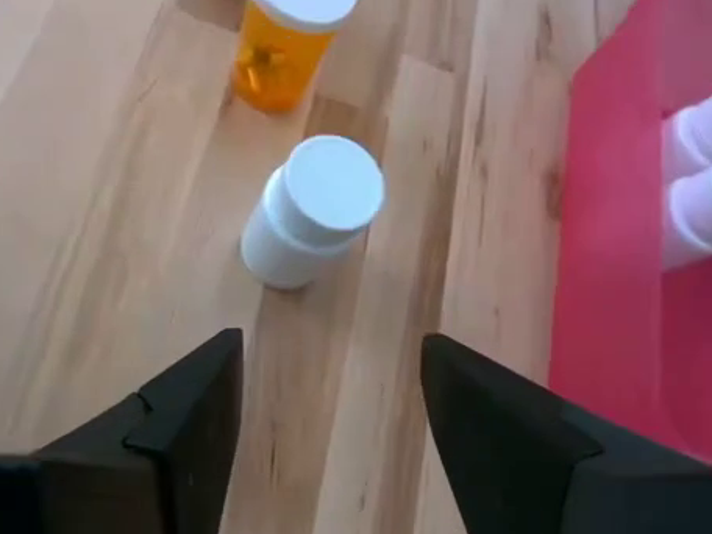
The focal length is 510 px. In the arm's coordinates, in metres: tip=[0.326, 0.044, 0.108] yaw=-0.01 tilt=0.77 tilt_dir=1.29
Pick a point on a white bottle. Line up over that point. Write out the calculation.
White bottle: at (323, 194)
Going straight down, the gripper lands at: (253, 415)
Error right in the image ≈ 0.009 m
Error up in the image ≈ 0.063 m
Image right, in the arm's axes = (cos(yaw), sin(yaw)) = (cos(-0.01), sin(-0.01)) = (1.000, -0.010)
Image up, in the arm's axes = (-sin(yaw), cos(yaw)) = (0.010, 1.000)
Move = error right · image right + error up · image up = 0.009 · (1.000, -0.010) + 0.063 · (0.010, 1.000) = (0.010, 0.063) m
Goal = tip + move = (0.326, 0.044) + (0.010, 0.063) = (0.336, 0.107) m
Length of the move = √(0.010² + 0.063²) = 0.064 m
Lined up before moving (within 0.02 m)? 0.064 ≥ 0.02, so no
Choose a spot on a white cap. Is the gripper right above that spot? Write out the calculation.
White cap: at (313, 16)
Going straight down, the gripper lands at: (253, 415)
Error right in the image ≈ 0.007 m
Error up in the image ≈ 0.143 m
Image right, in the arm's axes = (cos(yaw), sin(yaw)) = (cos(-0.01), sin(-0.01)) = (1.000, -0.010)
Image up, in the arm's axes = (-sin(yaw), cos(yaw)) = (0.010, 1.000)
Move = error right · image right + error up · image up = 0.007 · (1.000, -0.010) + 0.143 · (0.010, 1.000) = (0.008, 0.143) m
Goal = tip + move = (0.326, 0.044) + (0.008, 0.143) = (0.334, 0.187) m
Length of the move = √(0.008² + 0.143²) = 0.143 m
Lined up (within 0.02 m)? 0.143 ≥ 0.02, so no
